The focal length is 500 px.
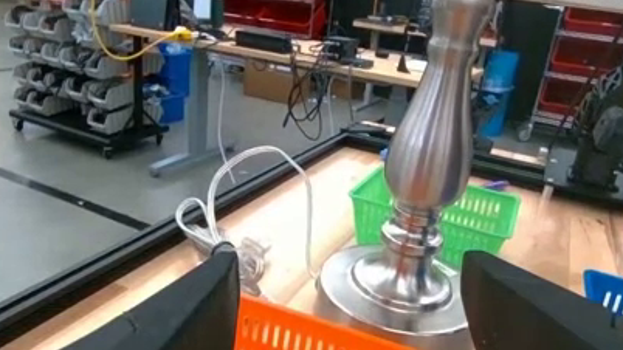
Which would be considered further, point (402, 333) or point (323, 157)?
point (323, 157)

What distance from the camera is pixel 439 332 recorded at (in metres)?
0.335

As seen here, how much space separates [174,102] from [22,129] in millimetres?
871

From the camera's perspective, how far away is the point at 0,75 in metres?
3.804

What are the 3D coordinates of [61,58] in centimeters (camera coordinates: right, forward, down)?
(-131.8, 264.0, -61.4)

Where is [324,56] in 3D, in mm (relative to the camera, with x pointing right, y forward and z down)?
(55, 2119, -495)

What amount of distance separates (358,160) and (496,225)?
0.296 meters

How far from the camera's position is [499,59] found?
3.451 m

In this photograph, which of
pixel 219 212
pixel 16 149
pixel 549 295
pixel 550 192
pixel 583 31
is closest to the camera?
pixel 549 295

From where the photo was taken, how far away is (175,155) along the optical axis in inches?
107.67

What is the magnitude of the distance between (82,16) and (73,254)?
1.351 m

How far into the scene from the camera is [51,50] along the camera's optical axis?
272.0 centimetres

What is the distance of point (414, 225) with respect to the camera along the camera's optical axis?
35.6 cm

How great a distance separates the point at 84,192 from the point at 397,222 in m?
2.129

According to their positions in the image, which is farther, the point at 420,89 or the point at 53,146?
the point at 53,146

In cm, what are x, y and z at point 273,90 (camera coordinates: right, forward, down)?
(-27.2, 360.2, -59.9)

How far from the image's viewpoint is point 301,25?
4883 mm

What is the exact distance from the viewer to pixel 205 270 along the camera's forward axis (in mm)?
92

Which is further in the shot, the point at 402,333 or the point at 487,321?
the point at 402,333

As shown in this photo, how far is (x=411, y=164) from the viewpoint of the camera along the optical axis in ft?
1.102

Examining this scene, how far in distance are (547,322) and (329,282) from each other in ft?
1.020

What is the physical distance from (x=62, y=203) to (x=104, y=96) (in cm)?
75.1

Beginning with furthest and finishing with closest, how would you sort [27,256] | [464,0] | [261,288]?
1. [27,256]
2. [261,288]
3. [464,0]
